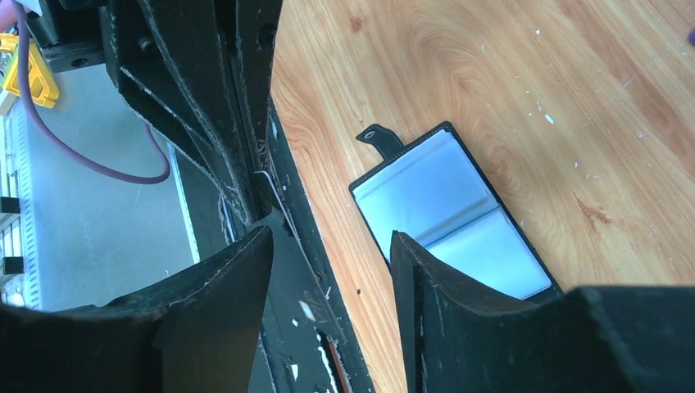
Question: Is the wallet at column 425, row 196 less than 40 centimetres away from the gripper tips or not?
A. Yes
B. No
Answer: A

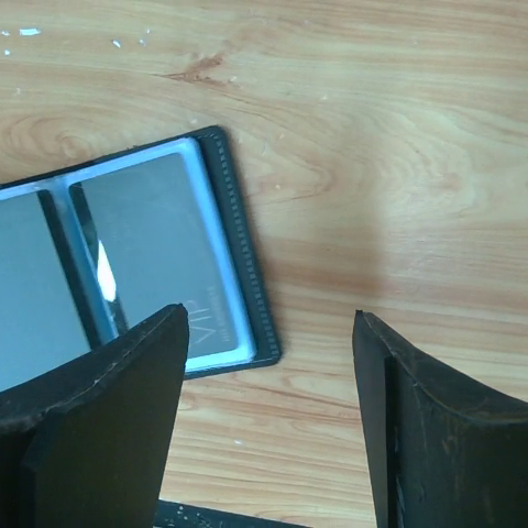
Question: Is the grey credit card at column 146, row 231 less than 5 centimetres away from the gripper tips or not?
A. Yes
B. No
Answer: B

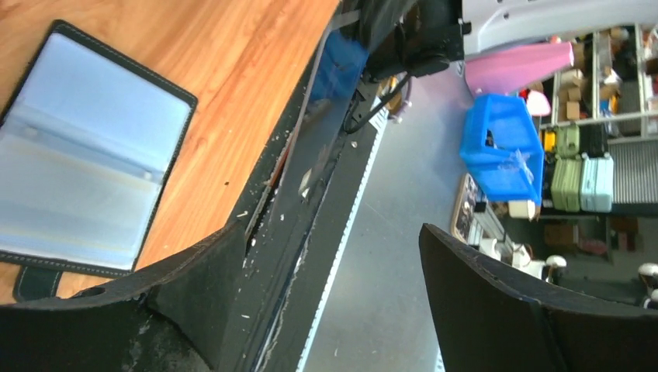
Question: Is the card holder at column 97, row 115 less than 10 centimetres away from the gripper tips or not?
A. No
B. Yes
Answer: A

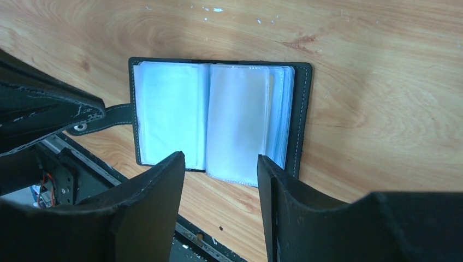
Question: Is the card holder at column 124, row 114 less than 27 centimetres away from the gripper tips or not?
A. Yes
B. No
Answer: A

